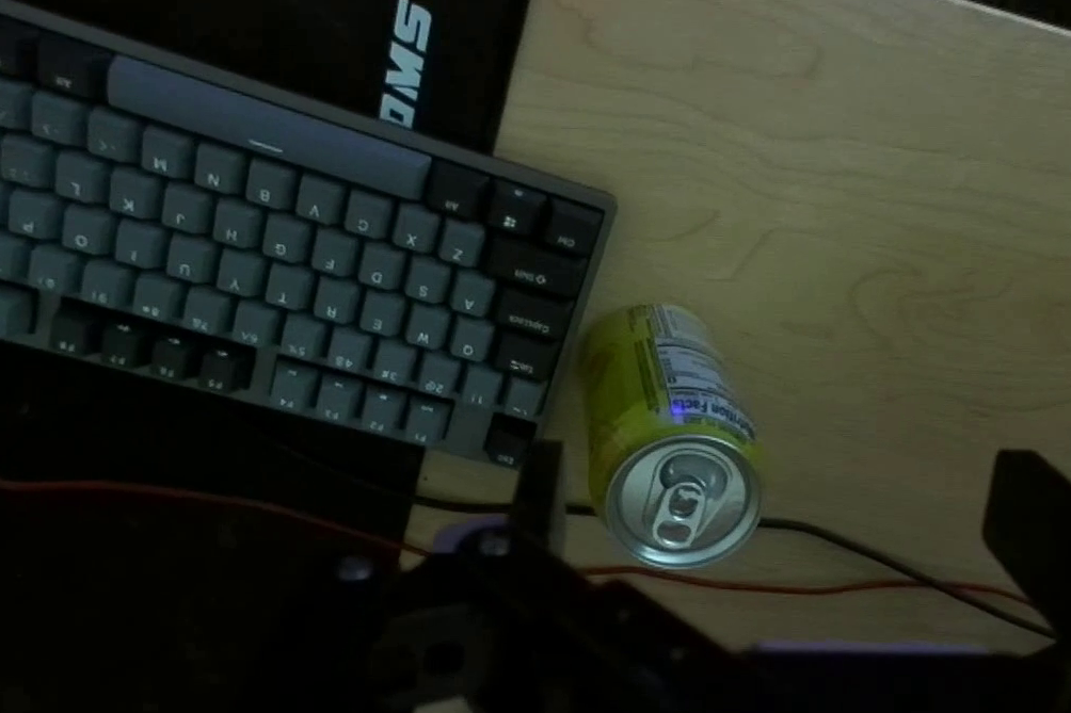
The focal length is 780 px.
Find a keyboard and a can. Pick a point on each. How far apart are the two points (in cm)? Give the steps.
Keyboard: pixel (274, 245), depth ≈ 32.0 cm
Can: pixel (671, 421), depth ≈ 26.9 cm
Gap in the image plane ≈ 17.4 cm
Depth gap = 32.0 - 26.9 = 5.1 cm
Total distance = sqrt(gap in the image plane^2 + depth gap^2) = sqrt(17.4^2 + 5.1^2) = 18.1 cm
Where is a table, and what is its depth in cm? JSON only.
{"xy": [861, 217], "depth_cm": 36.1}
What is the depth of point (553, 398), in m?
0.37
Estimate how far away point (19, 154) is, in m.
0.30
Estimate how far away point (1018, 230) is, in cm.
36.7
